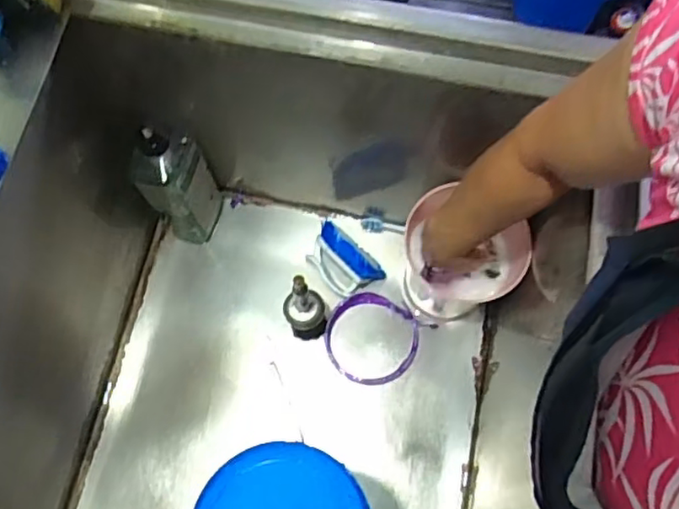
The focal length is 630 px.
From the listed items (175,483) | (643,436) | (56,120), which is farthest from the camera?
(175,483)

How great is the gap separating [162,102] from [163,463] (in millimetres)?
491

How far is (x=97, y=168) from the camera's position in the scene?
2.812 feet

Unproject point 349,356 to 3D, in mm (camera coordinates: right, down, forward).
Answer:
(14, 147, 906)

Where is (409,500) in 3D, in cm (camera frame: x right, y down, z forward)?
(9.5, 33.5, 85.4)

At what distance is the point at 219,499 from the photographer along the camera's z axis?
0.426 meters

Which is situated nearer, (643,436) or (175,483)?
(643,436)

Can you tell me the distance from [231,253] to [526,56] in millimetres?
557

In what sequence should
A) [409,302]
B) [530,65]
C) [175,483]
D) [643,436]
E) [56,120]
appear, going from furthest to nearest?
[409,302] → [175,483] → [56,120] → [530,65] → [643,436]

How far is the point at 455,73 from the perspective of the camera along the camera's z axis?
59.0cm

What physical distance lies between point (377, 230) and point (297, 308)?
0.210m

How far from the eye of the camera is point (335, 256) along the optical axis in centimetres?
91.6

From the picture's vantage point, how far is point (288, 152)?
99.7cm

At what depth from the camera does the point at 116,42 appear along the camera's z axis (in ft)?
2.444

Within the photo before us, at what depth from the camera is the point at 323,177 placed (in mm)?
1045

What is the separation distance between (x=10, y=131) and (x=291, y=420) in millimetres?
524

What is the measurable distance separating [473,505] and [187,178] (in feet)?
1.879

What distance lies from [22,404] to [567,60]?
2.770 ft

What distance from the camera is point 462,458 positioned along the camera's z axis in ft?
2.830

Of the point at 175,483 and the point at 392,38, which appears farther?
the point at 175,483

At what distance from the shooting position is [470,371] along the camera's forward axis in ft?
2.962

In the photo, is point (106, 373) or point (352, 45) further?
point (106, 373)

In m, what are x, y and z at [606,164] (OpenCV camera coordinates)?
(0.171, -0.057, 0.401)
